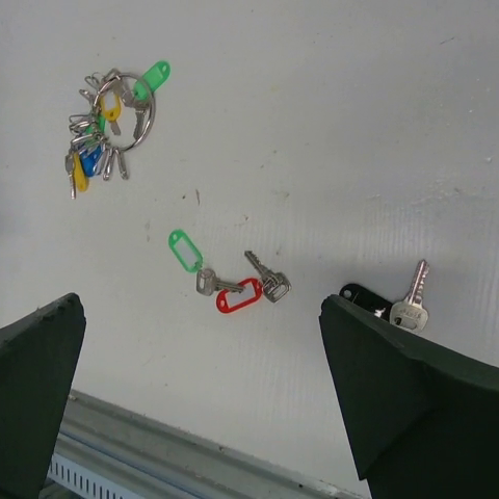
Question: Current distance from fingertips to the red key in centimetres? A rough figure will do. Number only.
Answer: 23

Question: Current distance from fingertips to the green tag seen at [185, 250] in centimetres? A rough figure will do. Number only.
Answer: 25

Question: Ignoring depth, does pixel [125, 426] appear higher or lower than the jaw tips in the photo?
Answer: lower

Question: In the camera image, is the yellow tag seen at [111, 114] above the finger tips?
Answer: yes

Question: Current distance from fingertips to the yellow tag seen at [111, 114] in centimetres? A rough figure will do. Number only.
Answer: 36

